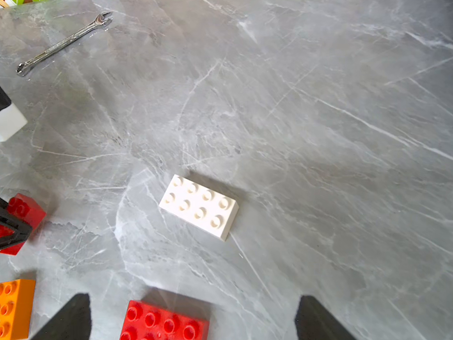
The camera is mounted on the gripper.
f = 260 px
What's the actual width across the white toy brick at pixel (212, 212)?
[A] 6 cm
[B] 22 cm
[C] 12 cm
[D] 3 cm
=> D
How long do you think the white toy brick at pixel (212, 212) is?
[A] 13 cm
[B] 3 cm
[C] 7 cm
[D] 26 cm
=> C
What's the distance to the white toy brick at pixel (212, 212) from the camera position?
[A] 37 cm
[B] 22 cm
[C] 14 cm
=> B
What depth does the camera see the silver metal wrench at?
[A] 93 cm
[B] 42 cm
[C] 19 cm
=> B
